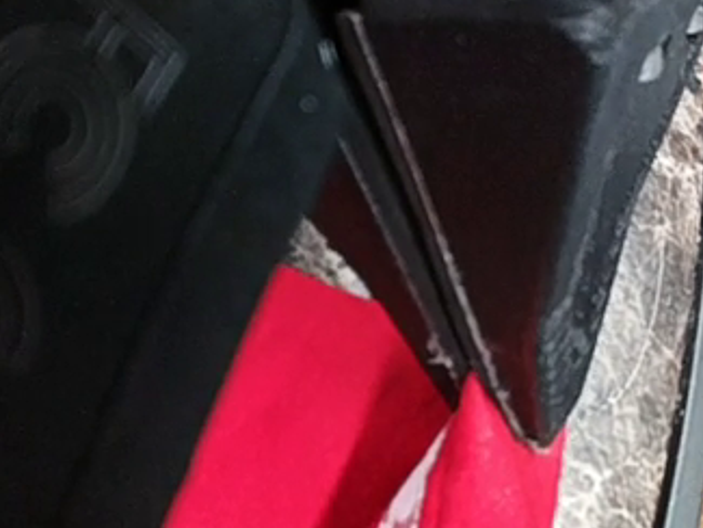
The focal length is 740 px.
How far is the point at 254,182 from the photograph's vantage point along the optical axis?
29 millimetres

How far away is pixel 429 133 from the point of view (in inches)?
2.41

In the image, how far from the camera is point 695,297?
153 mm

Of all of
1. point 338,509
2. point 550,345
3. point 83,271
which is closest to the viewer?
point 83,271

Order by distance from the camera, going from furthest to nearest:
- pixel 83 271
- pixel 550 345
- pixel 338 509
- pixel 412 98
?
pixel 338 509 > pixel 550 345 > pixel 412 98 > pixel 83 271

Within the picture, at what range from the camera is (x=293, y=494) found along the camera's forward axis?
0.345 ft

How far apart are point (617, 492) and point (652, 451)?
0.039ft

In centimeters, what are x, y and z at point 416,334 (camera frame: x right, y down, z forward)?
(0.8, 0.9, 9.2)

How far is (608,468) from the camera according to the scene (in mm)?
137

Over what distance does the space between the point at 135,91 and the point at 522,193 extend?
0.043m

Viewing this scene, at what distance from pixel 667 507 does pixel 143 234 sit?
14.2 centimetres

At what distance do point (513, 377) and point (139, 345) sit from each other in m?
0.069

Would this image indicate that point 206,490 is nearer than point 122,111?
No

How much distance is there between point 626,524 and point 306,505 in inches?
2.72

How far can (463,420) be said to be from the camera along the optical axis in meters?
0.093

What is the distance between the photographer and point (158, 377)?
0.086ft

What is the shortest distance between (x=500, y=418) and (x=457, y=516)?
14 mm

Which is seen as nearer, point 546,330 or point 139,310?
point 139,310

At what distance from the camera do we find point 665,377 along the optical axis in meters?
0.145

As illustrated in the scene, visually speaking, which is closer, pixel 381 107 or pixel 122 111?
pixel 122 111

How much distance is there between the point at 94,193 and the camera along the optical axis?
0.89 inches

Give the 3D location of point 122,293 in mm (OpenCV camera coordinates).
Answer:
(-8, 1, 24)

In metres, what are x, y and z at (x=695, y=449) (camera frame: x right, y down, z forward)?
(0.072, 0.039, 0.141)
